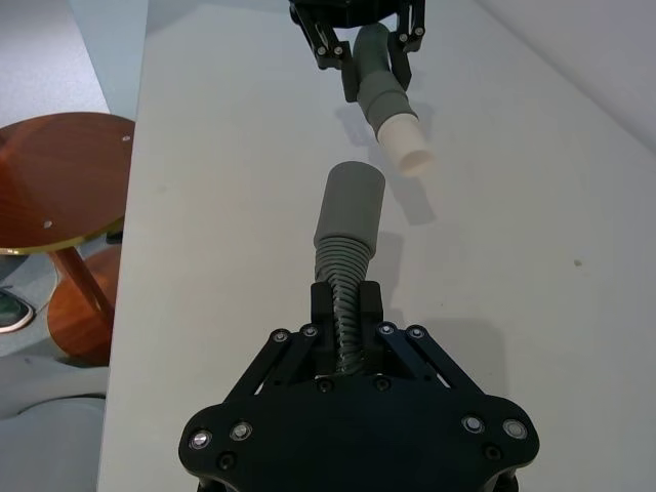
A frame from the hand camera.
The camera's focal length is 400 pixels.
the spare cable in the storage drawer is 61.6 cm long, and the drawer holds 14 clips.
Operator: In this picture, how far from the camera is the wooden stool at (62,174)? Give it in inches. Round it.
Robot: 31 inches
Operator: Tell me how far into the scene point (503,263) sits, measured from the camera. Give it in inches. Round it.
Robot: 11 inches
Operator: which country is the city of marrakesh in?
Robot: marrakesh is in morocco.
Operator: Work out how far point (570,73) is from the camera's viewpoint. Give it in inches. Round it.
Robot: 19 inches
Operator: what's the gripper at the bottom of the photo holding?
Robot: a grey ribbed hose
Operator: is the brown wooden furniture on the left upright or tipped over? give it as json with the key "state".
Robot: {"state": "upright"}
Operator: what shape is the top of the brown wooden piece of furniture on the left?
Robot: it's round.
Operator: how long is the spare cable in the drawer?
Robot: 61.6 cm
Operator: Quick one: depth of point (452,251)? Give it in inches. Round it.
Robot: 12 inches
